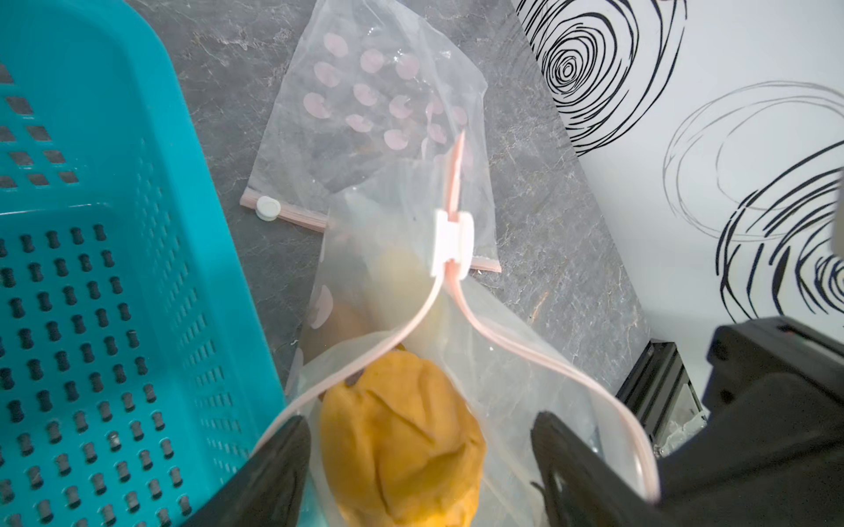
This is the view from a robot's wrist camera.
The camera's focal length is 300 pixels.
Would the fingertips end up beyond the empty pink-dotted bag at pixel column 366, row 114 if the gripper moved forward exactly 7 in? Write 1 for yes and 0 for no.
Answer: 0
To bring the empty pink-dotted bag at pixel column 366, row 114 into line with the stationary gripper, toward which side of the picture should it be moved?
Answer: Right
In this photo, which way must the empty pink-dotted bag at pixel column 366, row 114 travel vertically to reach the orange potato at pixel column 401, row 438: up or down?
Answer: Down
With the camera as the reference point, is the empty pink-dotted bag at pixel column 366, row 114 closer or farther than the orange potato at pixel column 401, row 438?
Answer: Farther
